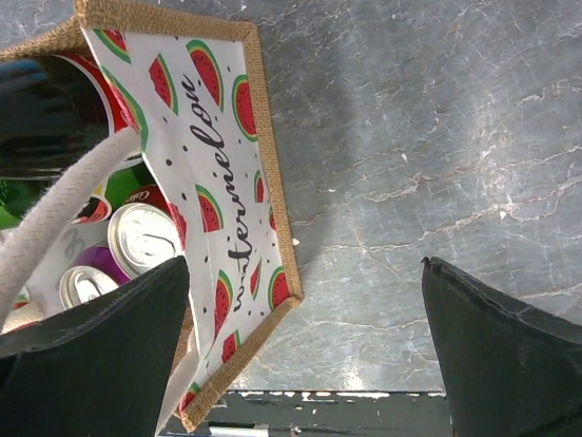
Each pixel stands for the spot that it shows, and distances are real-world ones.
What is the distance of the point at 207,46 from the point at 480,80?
0.174 metres

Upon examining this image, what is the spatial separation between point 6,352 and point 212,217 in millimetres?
150

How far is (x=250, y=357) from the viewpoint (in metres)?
0.276

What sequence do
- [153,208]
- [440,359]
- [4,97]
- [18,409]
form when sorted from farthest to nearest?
[153,208]
[4,97]
[440,359]
[18,409]

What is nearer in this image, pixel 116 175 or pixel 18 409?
pixel 18 409

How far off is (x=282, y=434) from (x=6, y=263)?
0.370 m

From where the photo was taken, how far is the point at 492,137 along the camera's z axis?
26.7 cm

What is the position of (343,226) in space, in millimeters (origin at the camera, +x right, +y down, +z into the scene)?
(41, 6, 322)

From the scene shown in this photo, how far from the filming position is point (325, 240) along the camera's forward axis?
1.083ft

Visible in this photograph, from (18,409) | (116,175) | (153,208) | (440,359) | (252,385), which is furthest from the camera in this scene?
(252,385)

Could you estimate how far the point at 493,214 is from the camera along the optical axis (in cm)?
28.3

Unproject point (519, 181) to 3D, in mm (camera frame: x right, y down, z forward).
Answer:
(154, -25, 270)

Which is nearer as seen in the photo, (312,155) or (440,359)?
(440,359)

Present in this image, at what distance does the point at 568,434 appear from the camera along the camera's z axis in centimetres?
6.6

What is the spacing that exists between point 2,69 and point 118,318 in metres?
0.127

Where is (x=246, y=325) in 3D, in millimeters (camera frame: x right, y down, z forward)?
(-31, 75, 287)

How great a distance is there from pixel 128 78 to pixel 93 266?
0.131m

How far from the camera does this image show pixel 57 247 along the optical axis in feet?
0.976

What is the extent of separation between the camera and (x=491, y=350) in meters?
0.091

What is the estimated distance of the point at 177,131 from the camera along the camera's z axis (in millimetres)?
204

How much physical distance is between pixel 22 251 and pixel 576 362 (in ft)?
0.439

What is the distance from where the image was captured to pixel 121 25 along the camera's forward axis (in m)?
0.182
